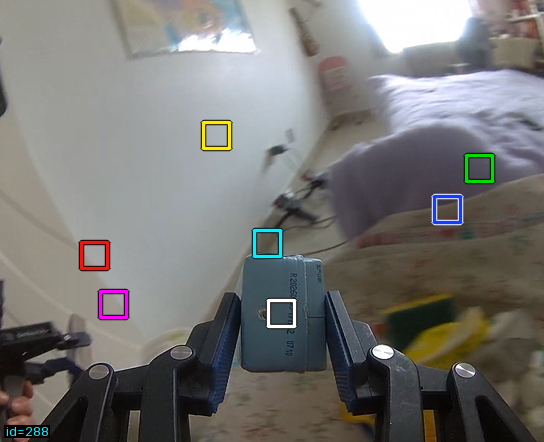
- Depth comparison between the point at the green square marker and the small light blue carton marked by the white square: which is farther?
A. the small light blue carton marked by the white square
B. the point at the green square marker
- B
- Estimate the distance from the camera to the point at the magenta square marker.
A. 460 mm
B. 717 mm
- A
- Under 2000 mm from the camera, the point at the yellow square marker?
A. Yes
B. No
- A
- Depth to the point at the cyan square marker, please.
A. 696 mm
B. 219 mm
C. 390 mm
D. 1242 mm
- D
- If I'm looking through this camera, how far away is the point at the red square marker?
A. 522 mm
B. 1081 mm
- A
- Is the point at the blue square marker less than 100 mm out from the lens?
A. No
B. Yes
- A
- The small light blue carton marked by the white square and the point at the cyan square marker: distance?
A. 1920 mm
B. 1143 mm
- B
